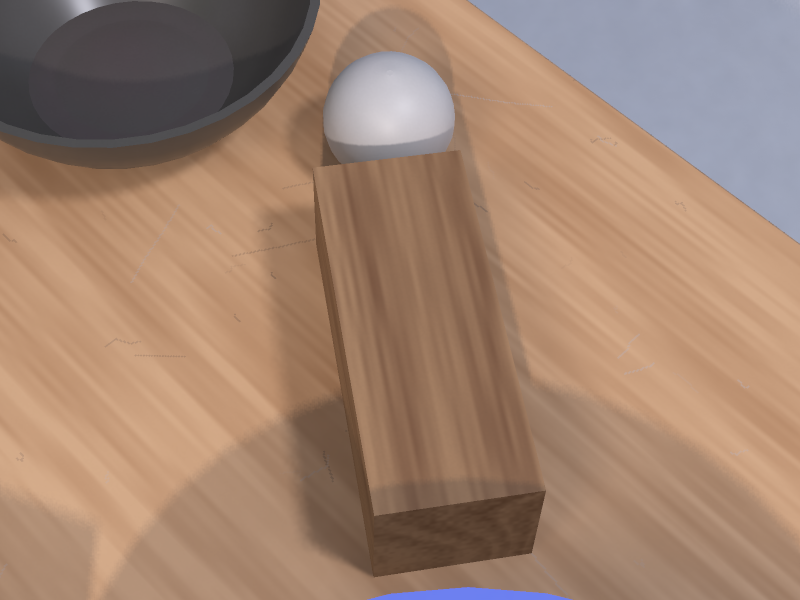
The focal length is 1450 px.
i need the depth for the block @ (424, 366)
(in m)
Maybe 0.371 m.
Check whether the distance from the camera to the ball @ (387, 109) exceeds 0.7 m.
no
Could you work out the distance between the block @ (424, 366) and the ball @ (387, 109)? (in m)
I get 0.087 m.
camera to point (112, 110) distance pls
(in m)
0.459 m.
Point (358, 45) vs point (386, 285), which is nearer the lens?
Going with point (386, 285).
